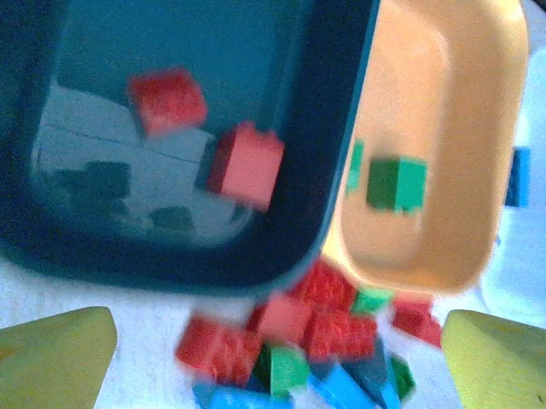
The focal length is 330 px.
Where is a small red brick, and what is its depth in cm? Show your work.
Position in the image: (223, 353)
Edge pixels: (181, 340), (253, 363)
Size in the image = √((253 − 181)² + (363 − 340)²) = 76 px
Physical size ≈ 5.0 cm
Distance = focal length × physical size / size in the image = 330 × 5.0 / 76 = 21.7 cm
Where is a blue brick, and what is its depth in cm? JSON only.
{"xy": [330, 379], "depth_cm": 23.9}
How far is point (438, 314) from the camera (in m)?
0.346
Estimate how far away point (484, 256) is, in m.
0.258
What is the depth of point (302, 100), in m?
0.221
